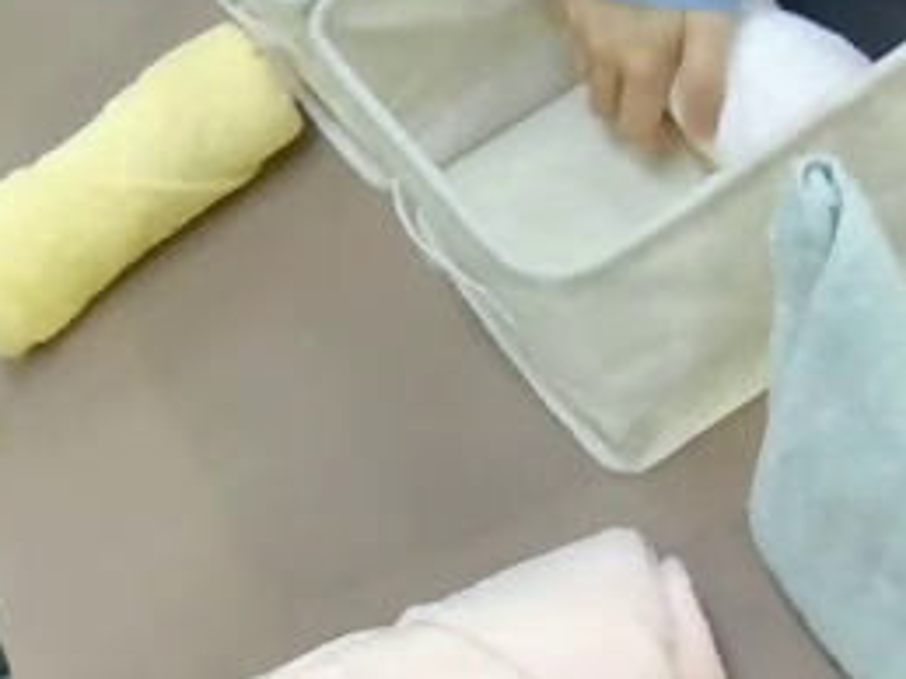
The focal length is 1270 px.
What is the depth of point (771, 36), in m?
0.527
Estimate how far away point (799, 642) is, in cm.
48.5
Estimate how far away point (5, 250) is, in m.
0.671
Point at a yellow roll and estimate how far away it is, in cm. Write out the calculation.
Pixel: (26, 246)
Endpoints: (72, 137), (148, 246)
Size in pixels = sqrt((148 - 72)^2 + (246 - 137)^2) = 133 px
Physical size ≈ 7.4 cm
Depth = focal length * physical size / size in pixels = 1270 * 7.4 / 133 = 70.7 cm
